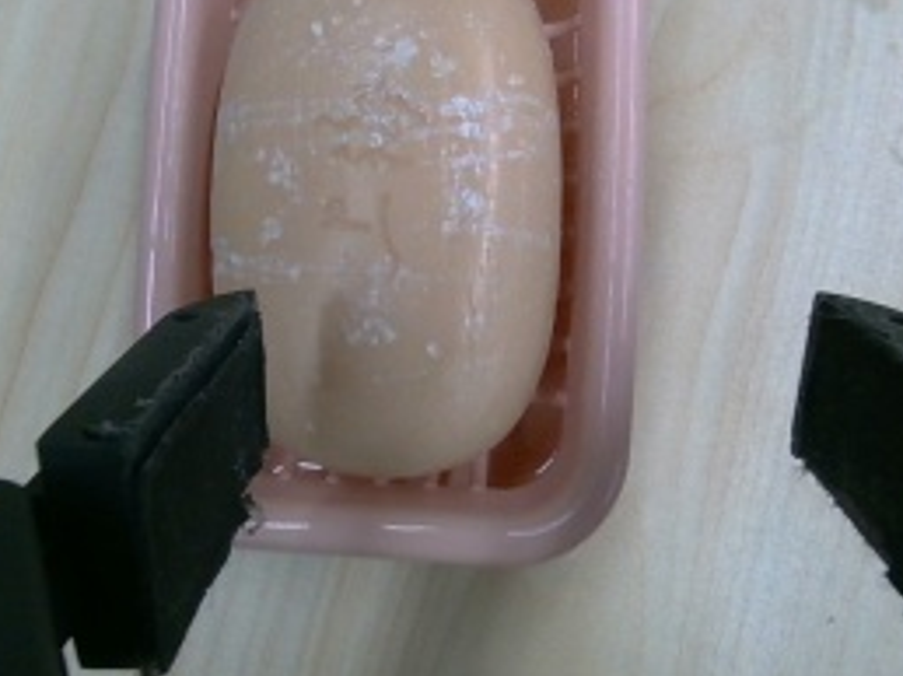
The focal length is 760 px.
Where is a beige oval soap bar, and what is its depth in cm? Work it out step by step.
Position in the image: (386, 141)
Edge pixels: (211, 203), (558, 203)
Apparent span = 558 − 211 = 347 px
True span ≈ 5.6 cm
Distance = focal length × true span / apparent span = 760 × 5.6 / 347 = 12.3 cm
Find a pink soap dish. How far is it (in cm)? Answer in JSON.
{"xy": [509, 509], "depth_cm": 12.6}
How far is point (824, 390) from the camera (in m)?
0.091
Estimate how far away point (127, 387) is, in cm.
7.3
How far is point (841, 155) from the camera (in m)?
0.155
